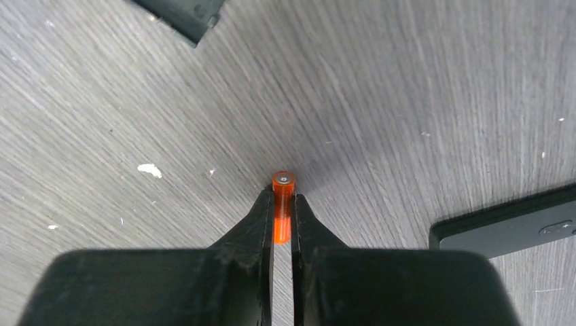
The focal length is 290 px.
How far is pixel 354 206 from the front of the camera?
0.164 metres

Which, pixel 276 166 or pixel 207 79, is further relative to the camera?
pixel 276 166

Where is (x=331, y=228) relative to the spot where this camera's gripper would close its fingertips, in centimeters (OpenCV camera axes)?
(2.8, 2.1, 2.3)

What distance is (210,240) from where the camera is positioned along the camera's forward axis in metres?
0.165

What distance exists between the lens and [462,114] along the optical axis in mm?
137

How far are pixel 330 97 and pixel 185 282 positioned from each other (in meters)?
0.104

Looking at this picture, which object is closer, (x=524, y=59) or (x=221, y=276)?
(x=221, y=276)

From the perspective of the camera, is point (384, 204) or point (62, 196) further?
point (384, 204)

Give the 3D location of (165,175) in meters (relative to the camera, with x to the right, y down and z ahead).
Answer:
(-0.058, 0.005, 0.136)

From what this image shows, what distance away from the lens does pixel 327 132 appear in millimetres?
134

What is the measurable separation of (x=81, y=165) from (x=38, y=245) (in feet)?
0.205

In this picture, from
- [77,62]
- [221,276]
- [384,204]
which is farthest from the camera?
[384,204]

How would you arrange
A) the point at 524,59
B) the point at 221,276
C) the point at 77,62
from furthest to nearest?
the point at 524,59 > the point at 77,62 > the point at 221,276

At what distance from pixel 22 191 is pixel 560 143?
0.268 m

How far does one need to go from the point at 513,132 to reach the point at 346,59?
0.329 ft

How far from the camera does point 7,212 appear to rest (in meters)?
0.136

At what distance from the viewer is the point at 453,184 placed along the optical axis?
164 millimetres

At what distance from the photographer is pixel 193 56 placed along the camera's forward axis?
4.20 inches

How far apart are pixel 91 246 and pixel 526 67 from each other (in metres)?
0.229

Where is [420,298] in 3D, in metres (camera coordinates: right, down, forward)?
(0.014, 0.014, 0.031)

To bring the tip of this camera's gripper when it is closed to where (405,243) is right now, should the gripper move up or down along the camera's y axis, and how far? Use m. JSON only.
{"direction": "down", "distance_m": 0.035}

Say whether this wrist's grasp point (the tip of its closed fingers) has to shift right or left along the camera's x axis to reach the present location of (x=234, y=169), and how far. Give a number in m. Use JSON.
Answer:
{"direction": "left", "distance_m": 0.023}

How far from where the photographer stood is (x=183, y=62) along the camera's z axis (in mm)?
108

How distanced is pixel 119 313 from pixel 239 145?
0.343ft

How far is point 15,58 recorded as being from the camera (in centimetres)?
10.0

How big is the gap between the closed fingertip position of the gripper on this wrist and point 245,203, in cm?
2.0

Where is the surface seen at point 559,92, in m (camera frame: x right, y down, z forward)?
(0.127, -0.034, 0.137)
